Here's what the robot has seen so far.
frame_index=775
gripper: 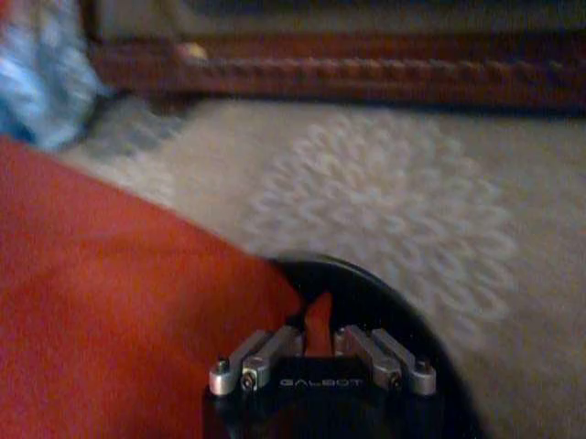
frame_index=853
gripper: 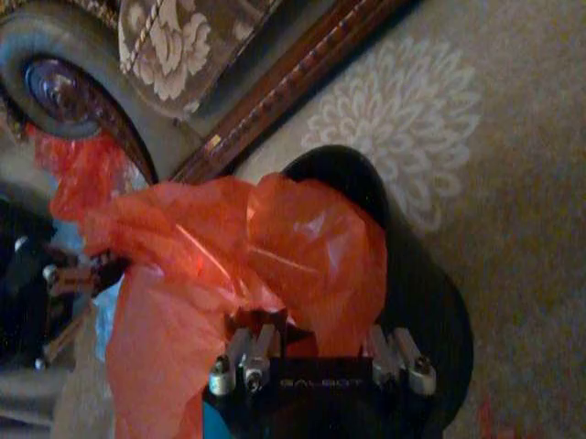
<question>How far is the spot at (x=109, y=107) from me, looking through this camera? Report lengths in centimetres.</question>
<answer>About 76 cm</answer>
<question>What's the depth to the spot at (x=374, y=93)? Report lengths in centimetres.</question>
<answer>About 71 cm</answer>
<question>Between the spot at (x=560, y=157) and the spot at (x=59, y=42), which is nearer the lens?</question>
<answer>The spot at (x=560, y=157)</answer>
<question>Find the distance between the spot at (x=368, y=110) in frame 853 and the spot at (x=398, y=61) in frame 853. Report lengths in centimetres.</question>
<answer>About 11 cm</answer>
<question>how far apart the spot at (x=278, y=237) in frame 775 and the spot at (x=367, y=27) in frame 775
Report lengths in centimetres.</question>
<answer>About 31 cm</answer>
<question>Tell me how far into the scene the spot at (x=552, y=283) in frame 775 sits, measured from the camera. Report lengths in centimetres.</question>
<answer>About 42 cm</answer>
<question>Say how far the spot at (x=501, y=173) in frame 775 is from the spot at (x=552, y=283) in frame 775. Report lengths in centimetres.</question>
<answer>About 17 cm</answer>
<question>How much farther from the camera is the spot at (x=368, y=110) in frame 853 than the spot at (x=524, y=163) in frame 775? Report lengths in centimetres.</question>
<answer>18 cm</answer>
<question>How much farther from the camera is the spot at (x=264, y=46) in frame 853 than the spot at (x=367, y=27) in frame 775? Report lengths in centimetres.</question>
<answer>18 cm</answer>
